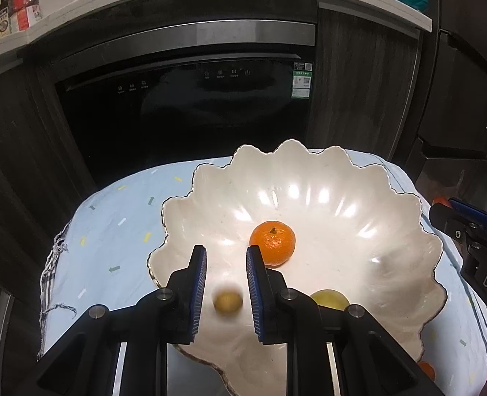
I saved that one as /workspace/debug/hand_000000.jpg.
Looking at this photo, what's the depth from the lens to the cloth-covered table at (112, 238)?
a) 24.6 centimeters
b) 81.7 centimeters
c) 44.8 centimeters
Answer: a
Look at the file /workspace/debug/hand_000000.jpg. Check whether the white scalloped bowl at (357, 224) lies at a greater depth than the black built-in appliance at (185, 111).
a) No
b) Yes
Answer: a
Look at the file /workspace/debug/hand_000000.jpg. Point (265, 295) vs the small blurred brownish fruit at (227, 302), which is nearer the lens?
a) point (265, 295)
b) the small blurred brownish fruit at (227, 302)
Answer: a
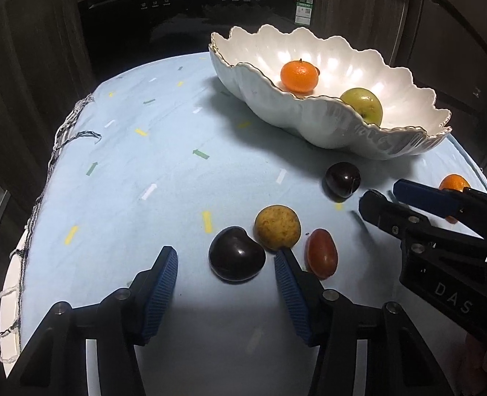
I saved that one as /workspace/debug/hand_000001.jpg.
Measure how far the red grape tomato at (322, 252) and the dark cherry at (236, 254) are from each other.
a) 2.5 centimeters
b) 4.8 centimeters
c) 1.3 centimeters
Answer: b
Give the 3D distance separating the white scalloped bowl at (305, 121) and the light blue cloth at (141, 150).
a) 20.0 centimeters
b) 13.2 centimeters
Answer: b
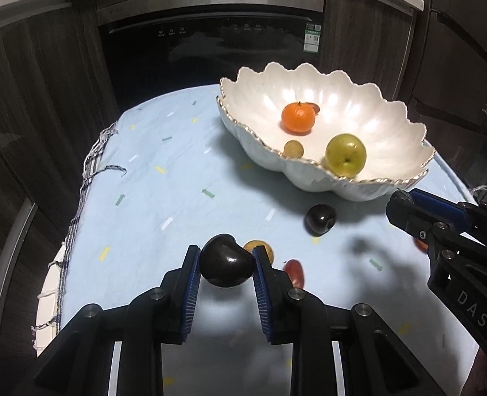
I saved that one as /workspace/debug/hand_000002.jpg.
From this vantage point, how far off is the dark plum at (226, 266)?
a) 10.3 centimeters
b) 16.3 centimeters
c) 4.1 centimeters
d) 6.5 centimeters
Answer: a
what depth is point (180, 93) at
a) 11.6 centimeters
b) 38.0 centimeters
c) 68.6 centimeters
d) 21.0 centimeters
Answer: b
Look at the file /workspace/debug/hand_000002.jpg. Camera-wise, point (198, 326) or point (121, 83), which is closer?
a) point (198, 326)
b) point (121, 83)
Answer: a
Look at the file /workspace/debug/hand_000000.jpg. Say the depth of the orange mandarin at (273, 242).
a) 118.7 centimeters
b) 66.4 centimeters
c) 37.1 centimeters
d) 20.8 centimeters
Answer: d
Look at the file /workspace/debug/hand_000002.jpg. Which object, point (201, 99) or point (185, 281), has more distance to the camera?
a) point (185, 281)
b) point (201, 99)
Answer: b
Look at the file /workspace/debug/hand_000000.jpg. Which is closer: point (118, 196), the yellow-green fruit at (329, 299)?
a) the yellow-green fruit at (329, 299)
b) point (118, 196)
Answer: a
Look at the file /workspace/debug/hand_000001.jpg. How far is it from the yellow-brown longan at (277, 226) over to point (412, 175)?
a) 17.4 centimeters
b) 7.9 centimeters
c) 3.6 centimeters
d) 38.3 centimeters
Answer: a
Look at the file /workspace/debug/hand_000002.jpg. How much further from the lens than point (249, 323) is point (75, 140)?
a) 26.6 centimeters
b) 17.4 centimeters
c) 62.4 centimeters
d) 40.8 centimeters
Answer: a
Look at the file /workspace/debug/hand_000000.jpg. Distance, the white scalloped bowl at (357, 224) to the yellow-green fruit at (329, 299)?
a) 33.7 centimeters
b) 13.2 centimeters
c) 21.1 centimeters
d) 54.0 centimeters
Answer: b
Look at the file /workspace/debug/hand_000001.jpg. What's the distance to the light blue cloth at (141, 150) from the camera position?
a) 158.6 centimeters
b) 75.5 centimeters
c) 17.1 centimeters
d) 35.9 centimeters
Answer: c
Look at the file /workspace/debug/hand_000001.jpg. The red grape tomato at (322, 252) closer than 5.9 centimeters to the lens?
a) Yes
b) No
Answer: b
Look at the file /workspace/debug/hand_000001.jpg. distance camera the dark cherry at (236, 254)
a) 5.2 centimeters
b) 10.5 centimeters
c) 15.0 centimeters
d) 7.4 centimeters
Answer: b
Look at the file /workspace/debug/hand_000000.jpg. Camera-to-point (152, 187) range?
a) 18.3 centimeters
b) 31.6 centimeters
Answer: b
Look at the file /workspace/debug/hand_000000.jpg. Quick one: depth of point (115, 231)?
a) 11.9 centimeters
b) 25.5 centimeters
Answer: b
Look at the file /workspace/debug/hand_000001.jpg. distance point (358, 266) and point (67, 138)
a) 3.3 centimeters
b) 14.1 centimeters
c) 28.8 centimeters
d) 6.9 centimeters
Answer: c
